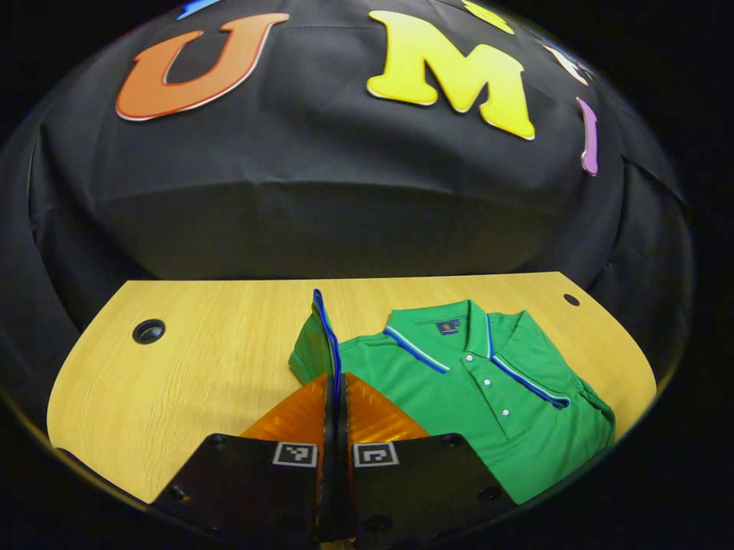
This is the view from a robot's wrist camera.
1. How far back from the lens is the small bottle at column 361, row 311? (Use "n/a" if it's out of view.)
n/a
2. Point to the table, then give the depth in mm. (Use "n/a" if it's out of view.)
column 212, row 367, 196 mm
